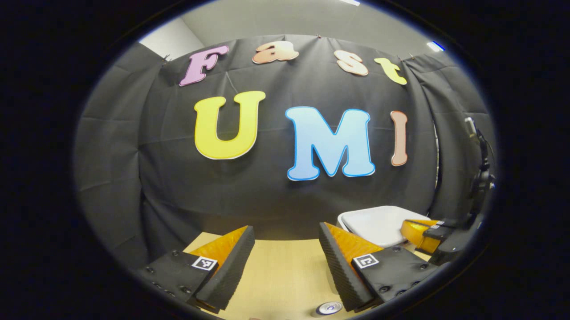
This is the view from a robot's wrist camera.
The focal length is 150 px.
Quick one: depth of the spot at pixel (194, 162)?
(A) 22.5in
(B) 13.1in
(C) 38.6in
(A) 22.5in
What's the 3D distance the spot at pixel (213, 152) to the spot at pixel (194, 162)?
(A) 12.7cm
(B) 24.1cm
(A) 12.7cm
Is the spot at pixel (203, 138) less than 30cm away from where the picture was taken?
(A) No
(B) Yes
(A) No
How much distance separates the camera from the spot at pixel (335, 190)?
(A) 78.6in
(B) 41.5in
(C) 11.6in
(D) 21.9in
(D) 21.9in
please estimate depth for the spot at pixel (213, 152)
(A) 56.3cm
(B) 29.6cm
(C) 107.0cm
(A) 56.3cm
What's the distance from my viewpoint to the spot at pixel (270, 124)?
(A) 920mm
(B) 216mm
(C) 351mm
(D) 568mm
(D) 568mm
